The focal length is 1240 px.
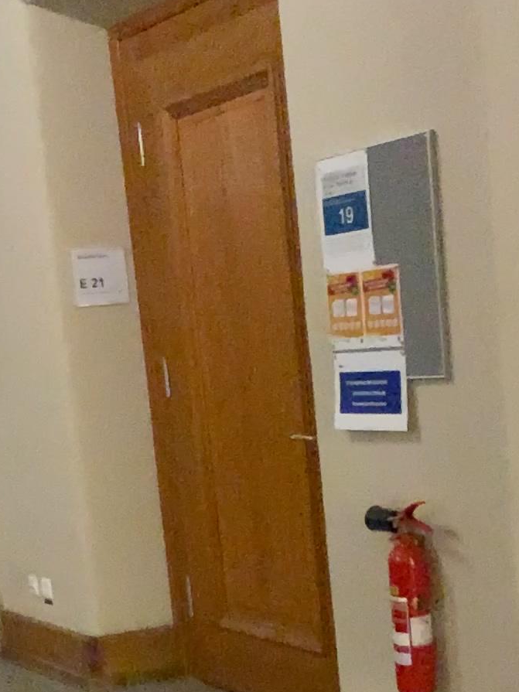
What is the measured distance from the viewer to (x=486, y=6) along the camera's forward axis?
275 centimetres

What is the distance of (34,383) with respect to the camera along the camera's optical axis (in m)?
4.99

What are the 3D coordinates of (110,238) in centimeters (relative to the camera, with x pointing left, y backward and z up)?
(58, -491, 41)

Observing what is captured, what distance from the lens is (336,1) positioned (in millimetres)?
3323

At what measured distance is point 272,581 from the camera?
171 inches

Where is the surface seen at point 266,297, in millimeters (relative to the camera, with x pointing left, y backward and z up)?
(-24, -4233, 164)

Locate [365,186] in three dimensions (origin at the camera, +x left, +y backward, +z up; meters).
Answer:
(-0.28, -3.27, 0.41)

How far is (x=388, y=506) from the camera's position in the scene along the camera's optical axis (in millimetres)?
3265

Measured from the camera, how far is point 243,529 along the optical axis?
4.49 meters

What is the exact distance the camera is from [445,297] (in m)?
3.10

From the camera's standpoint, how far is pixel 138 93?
16.1 feet

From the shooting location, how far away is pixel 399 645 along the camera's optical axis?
10.8ft
